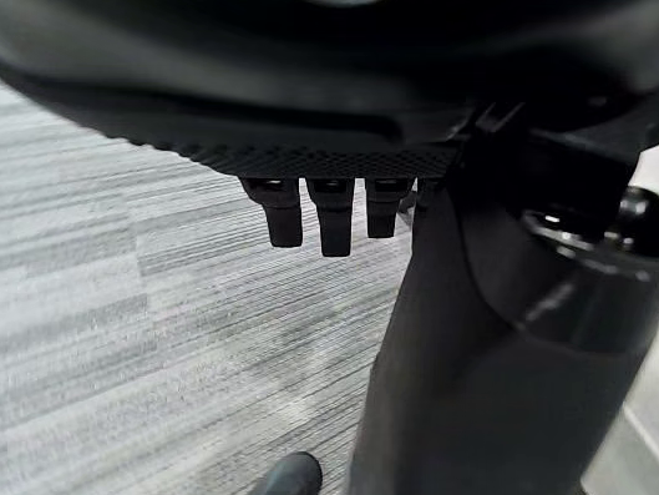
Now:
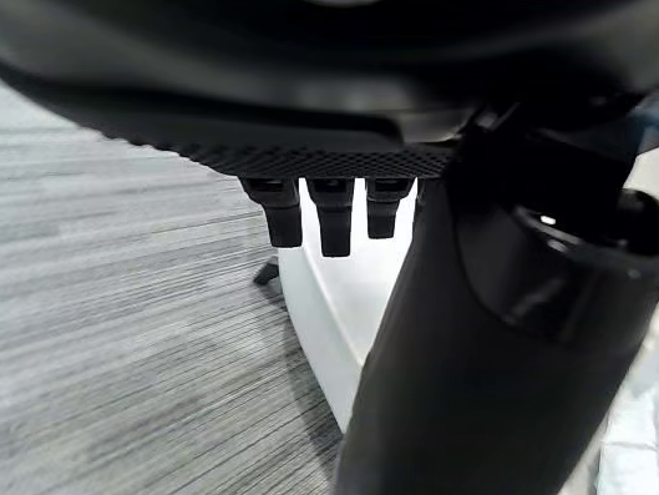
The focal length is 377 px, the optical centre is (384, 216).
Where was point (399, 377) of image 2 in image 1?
on the gripper
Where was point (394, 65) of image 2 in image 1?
on the gripper
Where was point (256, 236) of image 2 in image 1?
hidden
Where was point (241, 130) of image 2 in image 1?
on the gripper
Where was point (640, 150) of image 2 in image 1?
on the gripper
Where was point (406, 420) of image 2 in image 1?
on the gripper
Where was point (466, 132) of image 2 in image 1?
on the gripper
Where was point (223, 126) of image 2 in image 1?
on the gripper
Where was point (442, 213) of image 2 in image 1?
on the gripper
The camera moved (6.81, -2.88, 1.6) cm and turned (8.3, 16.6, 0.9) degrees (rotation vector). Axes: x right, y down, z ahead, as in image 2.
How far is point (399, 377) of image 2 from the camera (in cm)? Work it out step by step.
Same point in image 1: it moves with the camera, so can't triangulate
Depth ~ 8.3 cm
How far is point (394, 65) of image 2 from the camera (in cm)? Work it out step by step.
Same point in image 1: it moves with the camera, so can't triangulate
Depth ~ 5.6 cm
